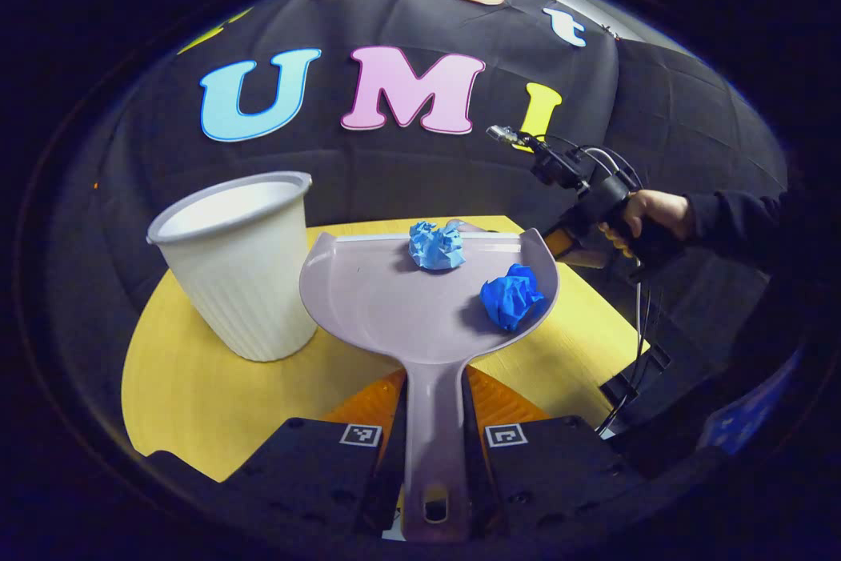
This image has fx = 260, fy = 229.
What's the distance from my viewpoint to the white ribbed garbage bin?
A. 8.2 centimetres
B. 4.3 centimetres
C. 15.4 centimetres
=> C
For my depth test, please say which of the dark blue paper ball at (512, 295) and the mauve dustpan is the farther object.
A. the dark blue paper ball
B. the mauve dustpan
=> B
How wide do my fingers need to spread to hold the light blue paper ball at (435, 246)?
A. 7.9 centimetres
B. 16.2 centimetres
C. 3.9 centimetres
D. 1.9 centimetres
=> C
